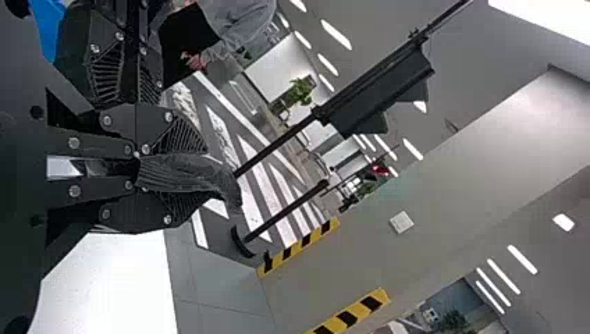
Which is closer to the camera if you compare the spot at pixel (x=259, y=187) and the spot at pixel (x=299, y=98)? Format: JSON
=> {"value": "spot at pixel (x=259, y=187)"}
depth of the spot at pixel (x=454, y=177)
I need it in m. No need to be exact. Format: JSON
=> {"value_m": 2.1}
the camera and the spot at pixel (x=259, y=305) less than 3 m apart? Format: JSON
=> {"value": true}
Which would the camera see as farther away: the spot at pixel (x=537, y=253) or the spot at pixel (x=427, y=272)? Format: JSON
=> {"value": "spot at pixel (x=537, y=253)"}
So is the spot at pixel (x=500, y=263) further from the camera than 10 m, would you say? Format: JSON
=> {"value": false}
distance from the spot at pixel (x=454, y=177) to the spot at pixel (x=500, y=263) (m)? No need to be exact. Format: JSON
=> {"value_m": 5.9}
